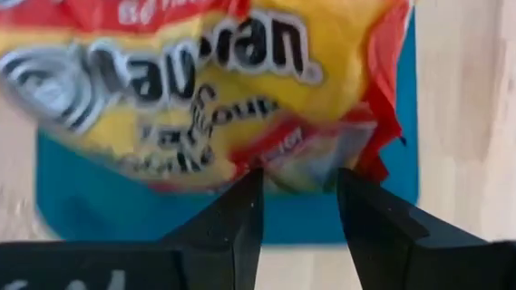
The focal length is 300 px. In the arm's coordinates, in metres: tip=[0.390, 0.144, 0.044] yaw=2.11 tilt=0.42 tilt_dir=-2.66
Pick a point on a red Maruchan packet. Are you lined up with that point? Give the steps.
Red Maruchan packet: at (200, 71)
Spot straight below the gripper: (304, 178)
Error right in the picture ≈ -0.033 m
Error up in the picture ≈ 0.034 m
Picture right, in the arm's axes = (cos(yaw), sin(yaw)) = (cos(2.11), sin(2.11)) = (-0.513, 0.858)
Picture up, in the arm's axes = (-sin(yaw), cos(yaw)) = (-0.858, -0.513)
Move = error right × picture right + error up × picture up = -0.033 × (-0.513, 0.858) + 0.034 × (-0.858, -0.513) = (-0.012, -0.046) m
Goal = tip + move = (0.390, 0.144) + (-0.012, -0.046) = (0.378, 0.098) m
Length of the move = √((-0.012)² + (-0.046)²) = 0.048 m
Lined up (within 0.02 m)? 0.048 ≥ 0.02, so no
